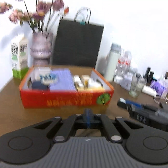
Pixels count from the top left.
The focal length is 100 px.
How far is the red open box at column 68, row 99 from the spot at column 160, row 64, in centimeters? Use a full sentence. Between the red open box at column 68, row 99 and the spot at column 160, row 64, the distance is 101.8 centimeters.
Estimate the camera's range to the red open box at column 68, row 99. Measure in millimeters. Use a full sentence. The red open box at column 68, row 99 lies at roughly 302 millimeters from the camera.
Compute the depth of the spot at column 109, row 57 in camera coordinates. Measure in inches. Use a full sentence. Relative to the camera, the spot at column 109, row 57 sits at a depth of 21.3 inches.
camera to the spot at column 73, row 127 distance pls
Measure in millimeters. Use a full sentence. In camera coordinates, the spot at column 73, row 127 has a depth of 80 millimeters.
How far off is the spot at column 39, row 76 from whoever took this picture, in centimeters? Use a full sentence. The distance between the lens and the spot at column 39, row 76 is 38.9 centimeters.
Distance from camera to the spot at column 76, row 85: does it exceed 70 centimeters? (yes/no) No.
